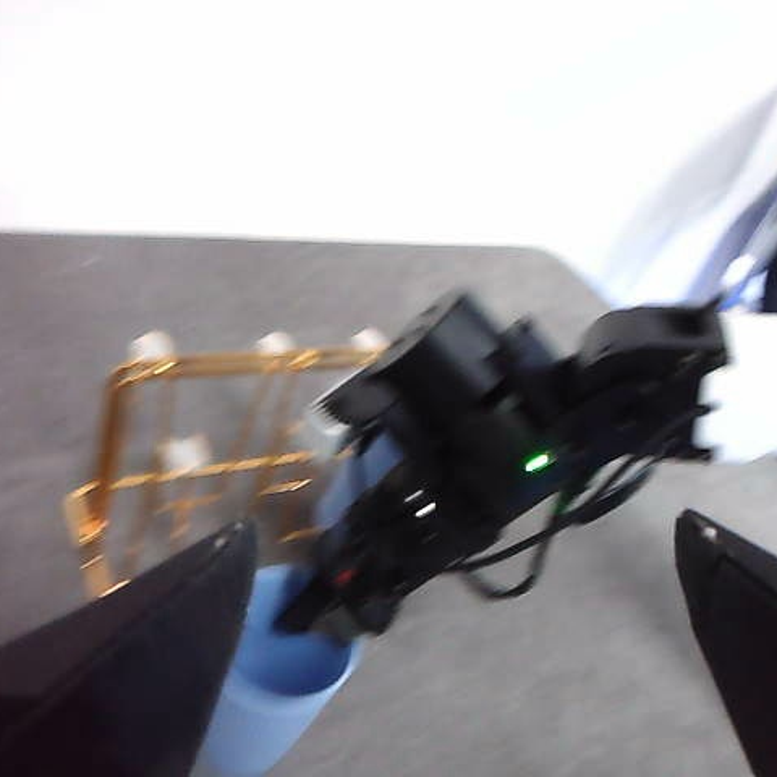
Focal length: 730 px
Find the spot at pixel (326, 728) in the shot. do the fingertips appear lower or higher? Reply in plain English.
In the shot, the fingertips appear higher than the spot at pixel (326, 728).
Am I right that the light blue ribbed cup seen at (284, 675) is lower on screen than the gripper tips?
Yes.
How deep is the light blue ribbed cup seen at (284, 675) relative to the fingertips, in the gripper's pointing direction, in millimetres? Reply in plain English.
The approach depth from the fingertips to the light blue ribbed cup seen at (284, 675) is about 261 mm.
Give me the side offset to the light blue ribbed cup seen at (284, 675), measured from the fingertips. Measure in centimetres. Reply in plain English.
The horizontal offset in the image from the tool tip to the light blue ribbed cup seen at (284, 675) is 11.6 cm to the left.
